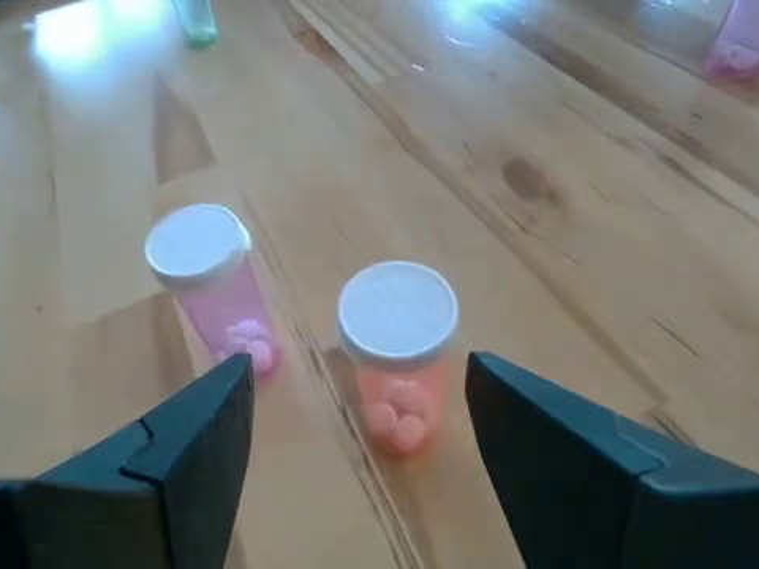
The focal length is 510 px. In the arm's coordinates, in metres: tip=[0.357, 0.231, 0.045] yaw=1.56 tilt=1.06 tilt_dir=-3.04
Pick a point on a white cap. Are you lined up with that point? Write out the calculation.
White cap: at (396, 301)
Going straight down, the gripper lands at: (369, 372)
Offset right in the picture ≈ 0.007 m
Offset up in the picture ≈ 0.015 m
Picture right, in the arm's axes = (cos(yaw), sin(yaw)) = (cos(1.56), sin(1.56)) = (0.011, 1.000)
Picture up, in the arm's axes = (-sin(yaw), cos(yaw)) = (-1.000, 0.011)
Move = offset right × picture right + offset up × picture up = 0.007 × (0.011, 1.000) + 0.015 × (-1.000, 0.011) = (-0.015, 0.007) m
New position = tip + move = (0.357, 0.231) + (-0.015, 0.007) = (0.342, 0.238) m
Length of the move = √((-0.015)² + 0.007²) = 0.017 m
Lined up (within 0.02 m)? 0.017 < 0.02, so yes
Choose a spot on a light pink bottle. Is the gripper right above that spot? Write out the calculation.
Light pink bottle: at (200, 237)
Going straight down, the gripper lands at: (369, 372)
Offset right in the picture ≈ -0.041 m
Offset up in the picture ≈ 0.040 m
Picture right, in the arm's axes = (cos(yaw), sin(yaw)) = (cos(1.56), sin(1.56)) = (0.011, 1.000)
Picture up, in the arm's axes = (-sin(yaw), cos(yaw)) = (-1.000, 0.011)
Move = offset right × picture right + offset up × picture up = -0.041 × (0.011, 1.000) + 0.040 × (-1.000, 0.011) = (-0.040, -0.041) m
New position = tip + move = (0.357, 0.231) + (-0.040, -0.041) = (0.317, 0.190) m
Length of the move = √((-0.040)² + (-0.041)²) = 0.057 m
Lined up (within 0.02 m)? 0.057 ≥ 0.02, so no
